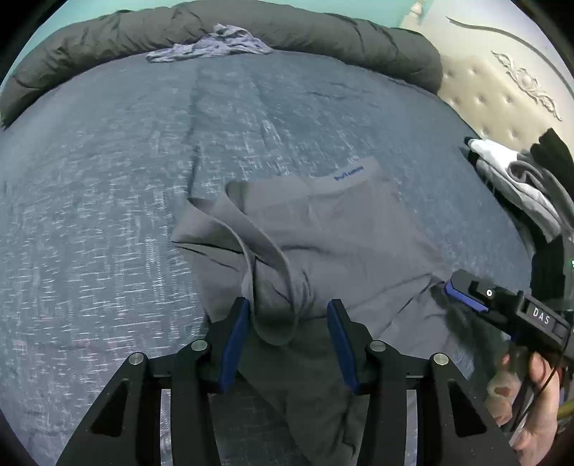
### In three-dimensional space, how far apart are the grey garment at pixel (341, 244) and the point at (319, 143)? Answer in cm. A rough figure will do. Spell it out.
fifteen centimetres

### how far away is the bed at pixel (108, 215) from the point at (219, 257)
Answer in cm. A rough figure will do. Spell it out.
eleven centimetres

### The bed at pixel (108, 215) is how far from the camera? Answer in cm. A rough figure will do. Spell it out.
fourteen centimetres

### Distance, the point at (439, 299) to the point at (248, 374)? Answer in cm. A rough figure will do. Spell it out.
twenty centimetres

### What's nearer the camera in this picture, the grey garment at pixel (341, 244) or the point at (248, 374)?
the point at (248, 374)

